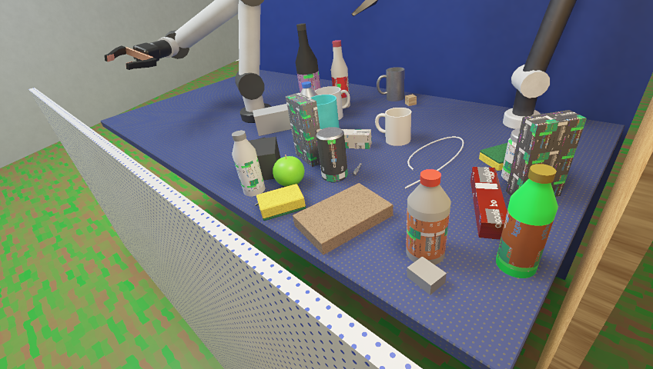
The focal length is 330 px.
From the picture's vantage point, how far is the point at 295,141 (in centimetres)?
92.2

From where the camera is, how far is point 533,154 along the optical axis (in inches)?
23.93

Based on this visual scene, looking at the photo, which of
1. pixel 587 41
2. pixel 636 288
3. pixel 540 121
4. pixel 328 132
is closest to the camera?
pixel 540 121

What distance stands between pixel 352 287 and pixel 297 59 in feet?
2.688

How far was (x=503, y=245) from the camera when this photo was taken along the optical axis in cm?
51.2

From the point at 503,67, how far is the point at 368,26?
1.764 feet

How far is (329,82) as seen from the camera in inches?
60.03

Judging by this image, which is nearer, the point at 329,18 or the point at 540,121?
the point at 540,121

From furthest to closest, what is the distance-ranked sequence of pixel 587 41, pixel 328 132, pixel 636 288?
pixel 636 288 > pixel 587 41 > pixel 328 132

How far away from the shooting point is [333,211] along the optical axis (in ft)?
2.185

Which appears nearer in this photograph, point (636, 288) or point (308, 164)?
point (308, 164)

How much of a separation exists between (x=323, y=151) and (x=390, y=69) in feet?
2.047

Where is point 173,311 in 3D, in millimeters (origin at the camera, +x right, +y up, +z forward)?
(-613, -511, 1317)

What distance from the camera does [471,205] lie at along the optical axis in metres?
0.677

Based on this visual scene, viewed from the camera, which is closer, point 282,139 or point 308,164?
point 308,164

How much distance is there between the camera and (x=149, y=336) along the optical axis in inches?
48.61

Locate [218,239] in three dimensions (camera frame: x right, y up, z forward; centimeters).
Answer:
(-12.8, -6.5, 38.8)

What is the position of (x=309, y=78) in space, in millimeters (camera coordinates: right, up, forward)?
(-57, 364, 1121)

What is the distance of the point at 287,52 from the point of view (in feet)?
5.576

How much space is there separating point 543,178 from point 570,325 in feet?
0.671

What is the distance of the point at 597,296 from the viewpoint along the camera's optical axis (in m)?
0.264

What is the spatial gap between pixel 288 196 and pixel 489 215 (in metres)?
0.401

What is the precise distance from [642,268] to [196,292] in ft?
5.135
